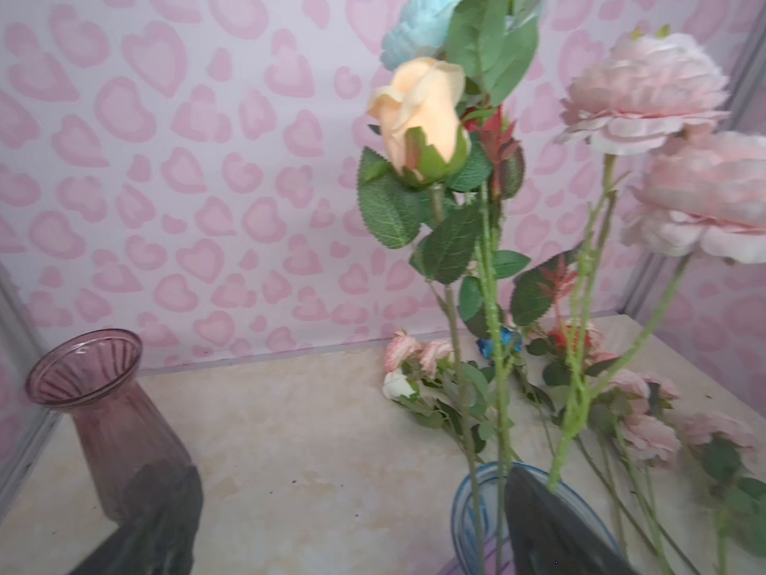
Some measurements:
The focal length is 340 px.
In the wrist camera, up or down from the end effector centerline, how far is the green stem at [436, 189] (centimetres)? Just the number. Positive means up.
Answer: 4.8
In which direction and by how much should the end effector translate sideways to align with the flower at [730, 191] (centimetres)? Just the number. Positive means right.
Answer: 17.7
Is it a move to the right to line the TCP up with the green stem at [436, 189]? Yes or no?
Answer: yes
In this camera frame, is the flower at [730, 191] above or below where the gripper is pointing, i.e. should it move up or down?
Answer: up
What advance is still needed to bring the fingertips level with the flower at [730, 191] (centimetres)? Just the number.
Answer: 9.7
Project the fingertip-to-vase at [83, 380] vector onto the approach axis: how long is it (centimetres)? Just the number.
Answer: 23.0
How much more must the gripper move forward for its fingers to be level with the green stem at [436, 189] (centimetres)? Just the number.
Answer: 13.1
